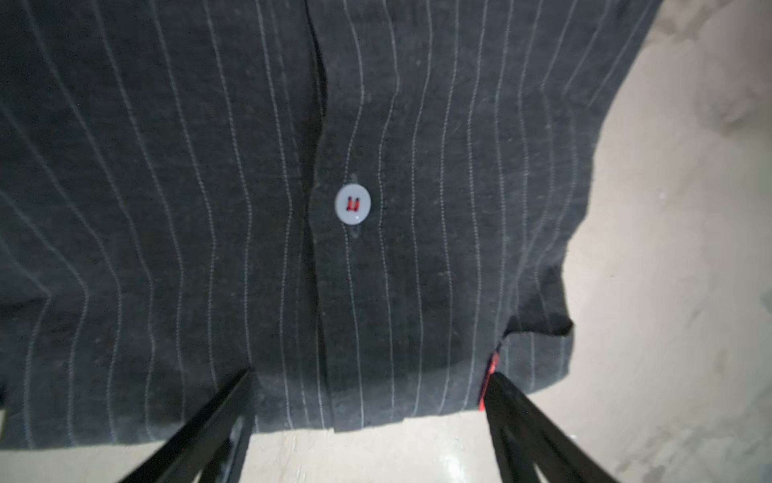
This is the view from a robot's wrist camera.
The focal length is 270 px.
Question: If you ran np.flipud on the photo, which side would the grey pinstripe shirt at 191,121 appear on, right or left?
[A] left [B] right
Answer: [A]

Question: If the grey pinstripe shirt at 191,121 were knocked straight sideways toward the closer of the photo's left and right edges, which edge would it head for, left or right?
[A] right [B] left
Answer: [B]

